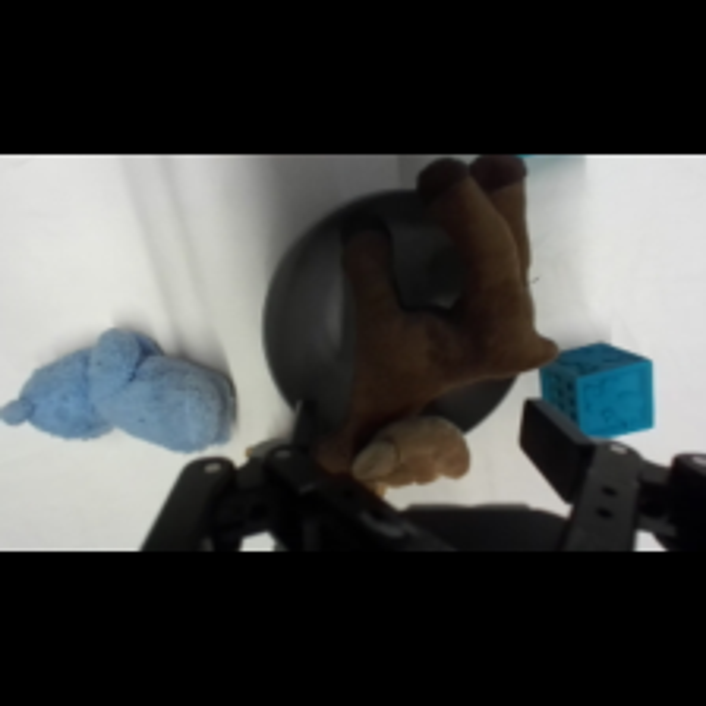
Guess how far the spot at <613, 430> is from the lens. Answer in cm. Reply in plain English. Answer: The depth of the spot at <613, 430> is 29.7 cm.
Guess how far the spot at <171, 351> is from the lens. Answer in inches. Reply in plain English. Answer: The z-distance from the camera to the spot at <171, 351> is 12.2 in.
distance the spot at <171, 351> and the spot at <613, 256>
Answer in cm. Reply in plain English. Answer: Straight-line distance, the spot at <171, 351> to the spot at <613, 256>: 36.4 cm.
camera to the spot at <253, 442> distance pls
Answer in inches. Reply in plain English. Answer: The spot at <253, 442> appears at a camera distance of 13.3 in.
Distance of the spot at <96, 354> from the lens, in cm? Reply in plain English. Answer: From where the picture was taken, the spot at <96, 354> is about 26.2 cm away.
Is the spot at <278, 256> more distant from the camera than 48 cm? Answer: no
